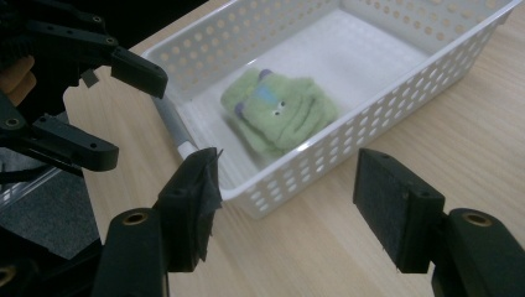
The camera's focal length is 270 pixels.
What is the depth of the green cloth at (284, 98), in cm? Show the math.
Real size: about 8.4 cm
Endpoints: (240, 129), (312, 80)
Size in pixels = sqrt((312 - 240)^2 + (129 - 80)^2) = 87 px
Depth = focal length * real size / size in pixels = 270 * 8.4 / 87 = 26.1 cm
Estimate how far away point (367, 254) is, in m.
0.214
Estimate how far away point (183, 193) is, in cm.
6.6
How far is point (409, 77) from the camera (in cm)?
18.8
